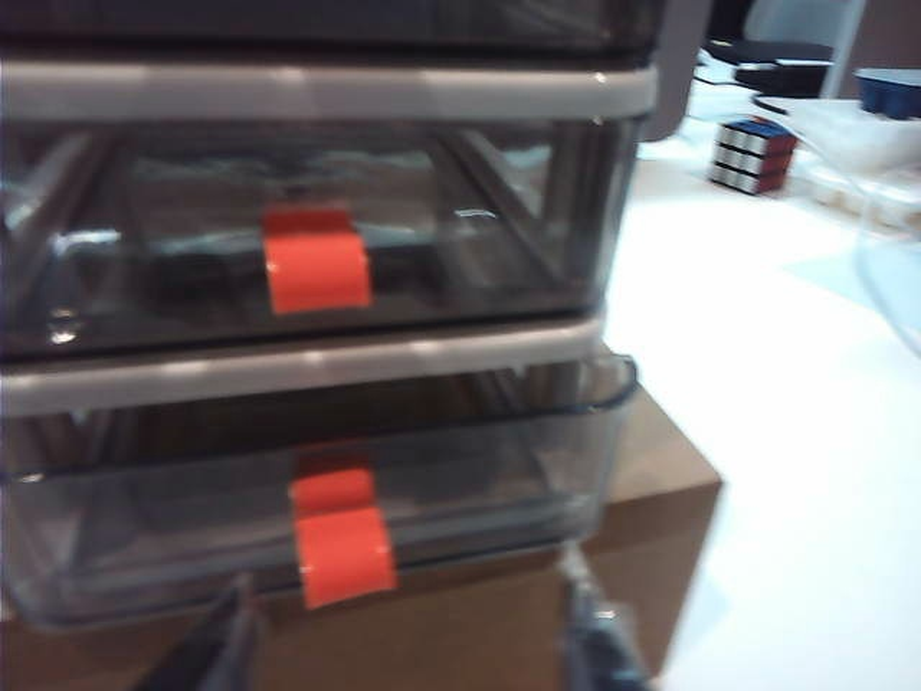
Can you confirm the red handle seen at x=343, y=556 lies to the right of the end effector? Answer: no
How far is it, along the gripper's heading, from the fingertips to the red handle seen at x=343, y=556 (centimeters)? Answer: 2.9 cm from the fingertips.
